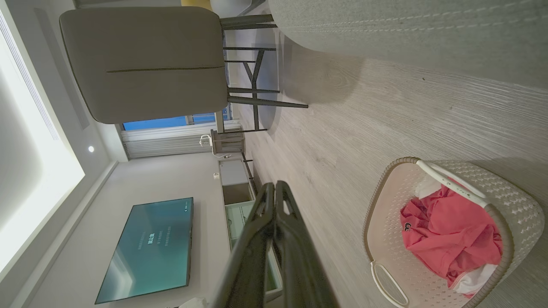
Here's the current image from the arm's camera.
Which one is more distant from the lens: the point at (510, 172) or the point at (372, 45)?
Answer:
Farther: the point at (510, 172)
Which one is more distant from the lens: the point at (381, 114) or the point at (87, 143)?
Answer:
Farther: the point at (87, 143)
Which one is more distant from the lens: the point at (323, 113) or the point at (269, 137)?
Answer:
Farther: the point at (269, 137)
